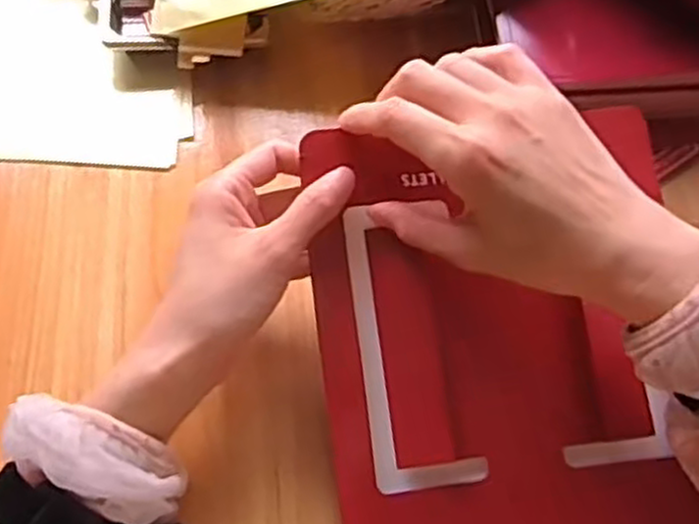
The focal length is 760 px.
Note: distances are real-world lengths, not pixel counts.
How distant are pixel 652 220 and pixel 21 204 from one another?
0.355m

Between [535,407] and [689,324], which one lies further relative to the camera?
[535,407]

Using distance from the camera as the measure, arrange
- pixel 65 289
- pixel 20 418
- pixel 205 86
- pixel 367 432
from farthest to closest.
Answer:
1. pixel 205 86
2. pixel 65 289
3. pixel 367 432
4. pixel 20 418

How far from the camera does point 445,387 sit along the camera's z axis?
0.393 m

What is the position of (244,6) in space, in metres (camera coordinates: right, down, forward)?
(-0.066, -0.159, 0.479)

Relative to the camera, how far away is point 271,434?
0.409 metres

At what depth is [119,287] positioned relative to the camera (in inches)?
17.33

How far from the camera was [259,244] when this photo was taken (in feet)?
1.180

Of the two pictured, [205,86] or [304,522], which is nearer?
[304,522]

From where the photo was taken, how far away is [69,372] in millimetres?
416

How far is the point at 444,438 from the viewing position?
1.256 feet

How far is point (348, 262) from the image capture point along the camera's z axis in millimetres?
401

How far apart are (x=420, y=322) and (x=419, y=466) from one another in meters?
0.073

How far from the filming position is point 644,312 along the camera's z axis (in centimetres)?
33.7

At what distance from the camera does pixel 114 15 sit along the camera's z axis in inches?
19.78

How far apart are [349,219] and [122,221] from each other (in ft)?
0.492

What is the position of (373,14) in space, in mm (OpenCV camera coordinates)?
(14, -161, 510)

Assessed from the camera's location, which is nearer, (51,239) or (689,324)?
(689,324)

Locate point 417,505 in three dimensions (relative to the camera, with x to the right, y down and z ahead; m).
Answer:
(0.034, 0.123, 0.382)

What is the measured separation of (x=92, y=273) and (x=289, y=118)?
0.165 metres

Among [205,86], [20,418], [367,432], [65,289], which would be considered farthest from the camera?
[205,86]

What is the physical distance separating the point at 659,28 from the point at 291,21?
231 millimetres

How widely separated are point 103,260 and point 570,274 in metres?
0.266
